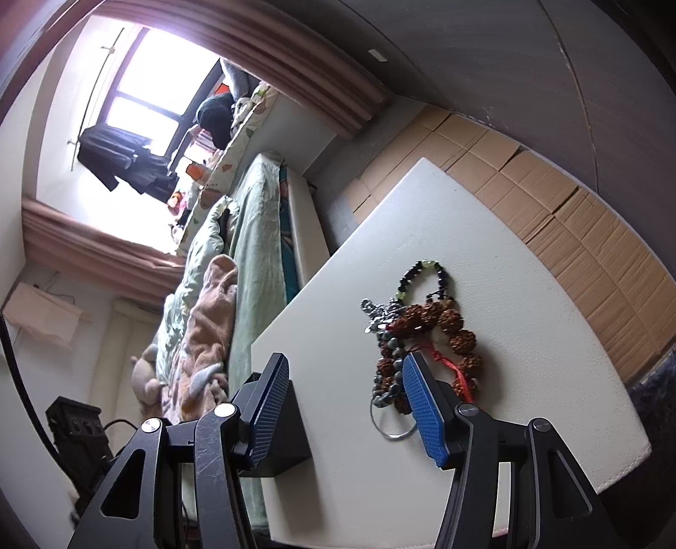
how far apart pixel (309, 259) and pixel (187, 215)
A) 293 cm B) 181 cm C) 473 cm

B

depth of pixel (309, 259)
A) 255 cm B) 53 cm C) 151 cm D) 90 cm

D

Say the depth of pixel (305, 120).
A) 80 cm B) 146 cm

B

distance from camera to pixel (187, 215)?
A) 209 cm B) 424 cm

A

